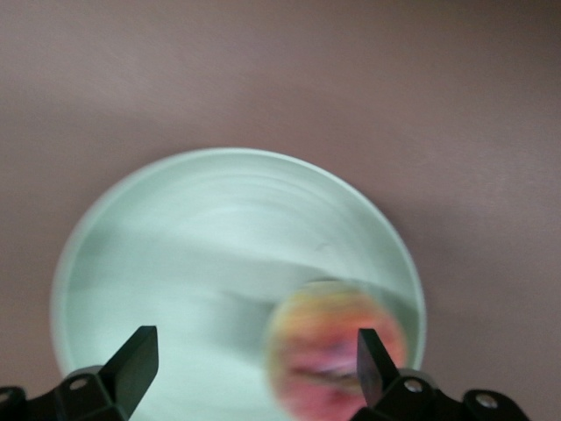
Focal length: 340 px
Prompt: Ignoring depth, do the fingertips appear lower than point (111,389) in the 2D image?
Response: No.

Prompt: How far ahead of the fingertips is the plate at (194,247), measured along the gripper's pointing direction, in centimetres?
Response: The plate at (194,247) is 6.3 cm ahead.

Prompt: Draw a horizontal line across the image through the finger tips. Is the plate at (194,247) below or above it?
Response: The plate at (194,247) appears above the finger tips in the image.

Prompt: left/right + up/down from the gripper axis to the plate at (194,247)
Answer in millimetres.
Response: Move the gripper 47 mm left and 29 mm up.

